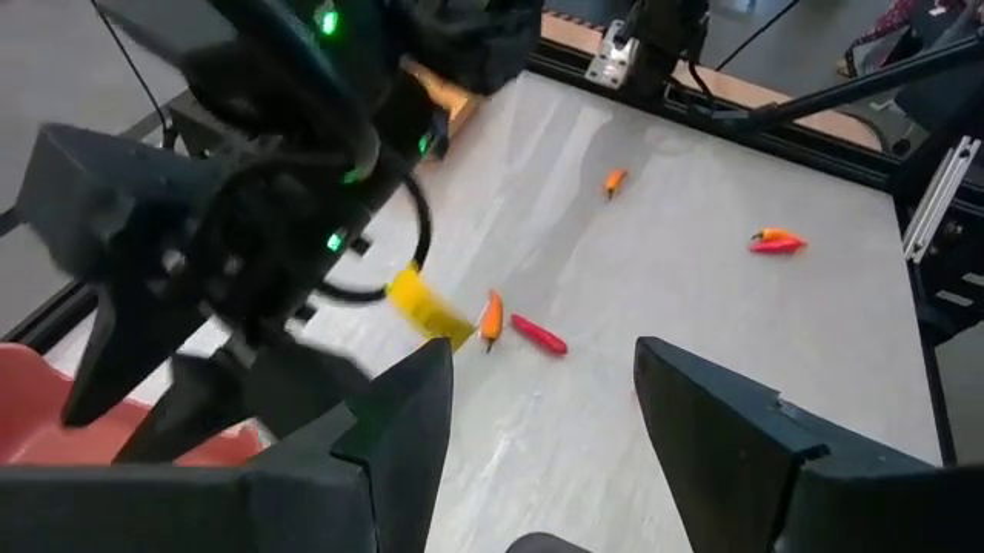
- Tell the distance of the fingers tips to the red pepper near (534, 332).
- About 0.339 metres straight-line.
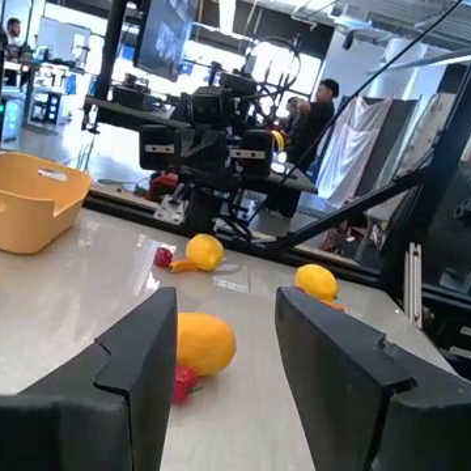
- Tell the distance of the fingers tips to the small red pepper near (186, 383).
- About 0.265 metres straight-line.
